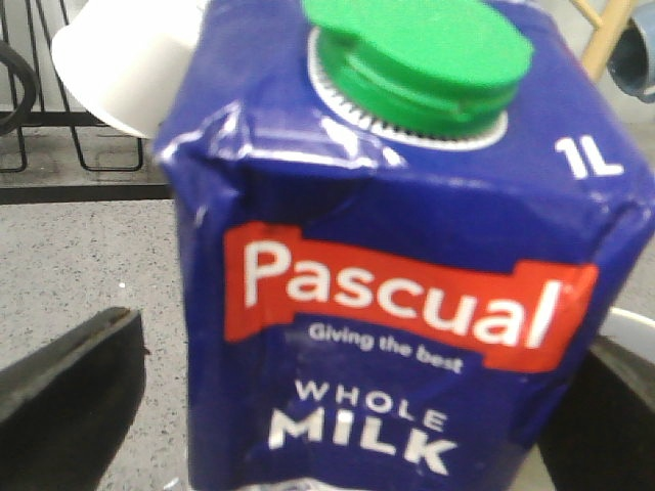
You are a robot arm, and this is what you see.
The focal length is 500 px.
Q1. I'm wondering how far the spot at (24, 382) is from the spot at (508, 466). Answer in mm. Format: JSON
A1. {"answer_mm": 70}

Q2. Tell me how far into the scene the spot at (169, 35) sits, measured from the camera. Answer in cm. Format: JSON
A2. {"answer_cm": 28.9}

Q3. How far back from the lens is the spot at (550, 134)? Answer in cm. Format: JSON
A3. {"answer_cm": 6.1}

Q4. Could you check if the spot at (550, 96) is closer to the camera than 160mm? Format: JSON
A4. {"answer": true}

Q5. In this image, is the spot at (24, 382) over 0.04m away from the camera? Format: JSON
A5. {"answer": true}

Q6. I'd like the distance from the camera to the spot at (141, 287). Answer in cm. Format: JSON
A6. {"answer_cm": 30.7}

